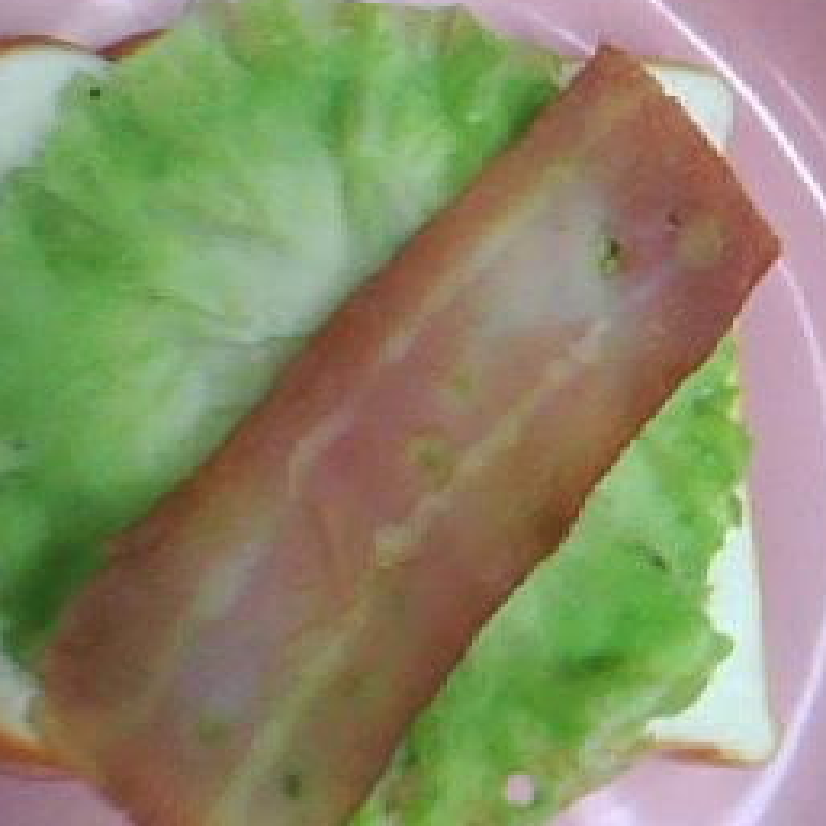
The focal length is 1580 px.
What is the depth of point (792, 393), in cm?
27.2
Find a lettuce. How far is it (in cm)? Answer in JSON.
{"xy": [216, 188], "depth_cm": 21.0}
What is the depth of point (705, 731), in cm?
23.4
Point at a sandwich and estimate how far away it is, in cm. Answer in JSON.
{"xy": [123, 380], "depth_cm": 20.1}
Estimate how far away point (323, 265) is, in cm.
21.4
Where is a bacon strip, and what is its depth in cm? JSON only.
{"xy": [239, 676], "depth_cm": 19.6}
